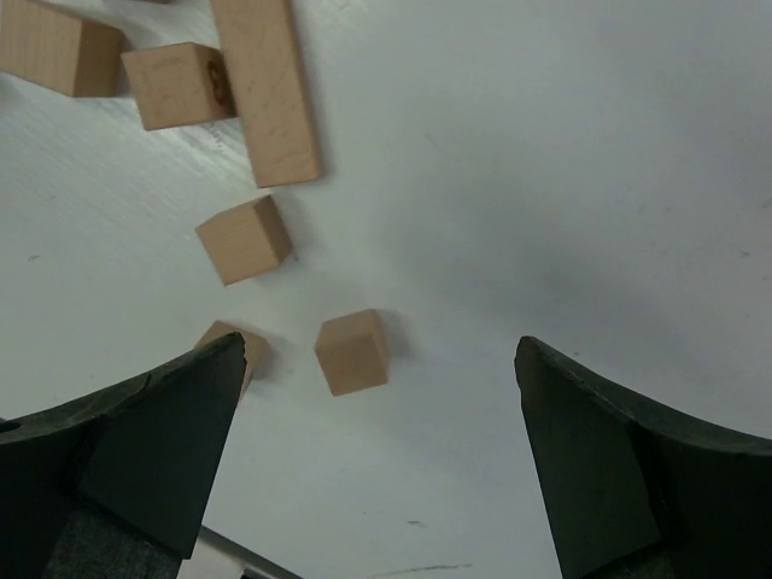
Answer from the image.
If rows were numbered upward starting from the bottom edge, which of the blank-faced block seen at x=177, y=81 or the plain cube seen at x=245, y=240 would be in a higher-numbered row?
the blank-faced block
If the plain cube seen at x=245, y=240 were pushed sideways toward the image's nearest edge, would it go left or right?
left
If a loop walks image rows from top to bottom, which of the blank-faced block seen at x=177, y=81 or the plain cube seen at x=245, y=240 does it hit last?
the plain cube
Trimming one side off the image so that the elongated block seen at x=258, y=36 stays in, which side goes, the right or left?
right
Which side edge, left or right, could the elongated block seen at x=258, y=36 reach only after the longer sideways trip?
right
